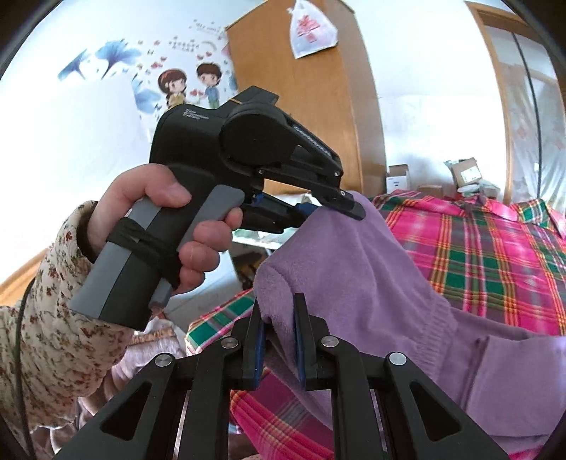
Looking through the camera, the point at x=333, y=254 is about 14.9 centimetres away.
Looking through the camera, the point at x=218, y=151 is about 10.2 centimetres away.
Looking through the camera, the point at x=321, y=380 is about 6.3 centimetres away.
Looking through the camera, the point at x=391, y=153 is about 130.7 centimetres away.
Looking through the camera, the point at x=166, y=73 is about 86.6 centimetres away.
